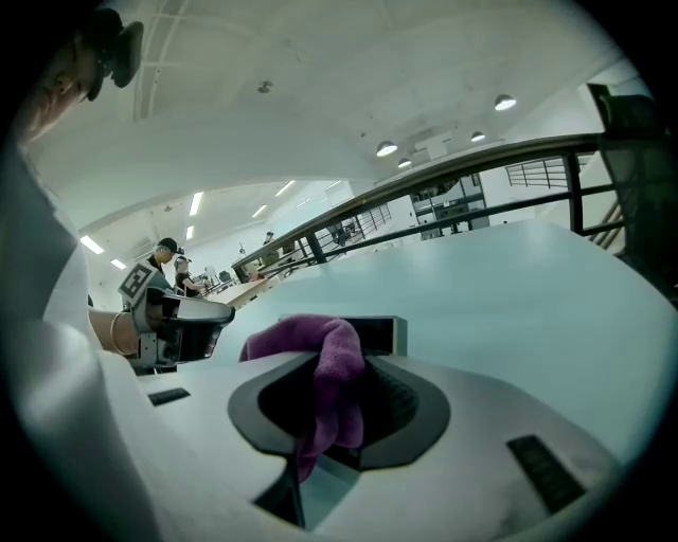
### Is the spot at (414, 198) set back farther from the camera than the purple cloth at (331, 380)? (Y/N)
Y

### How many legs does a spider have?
Eight legs

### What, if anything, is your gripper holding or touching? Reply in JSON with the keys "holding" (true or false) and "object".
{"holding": true, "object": "purple cloth"}

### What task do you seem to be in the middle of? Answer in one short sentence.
Picking up or handling a soft piece of fabric over a table.

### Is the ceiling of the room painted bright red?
No, it's white.

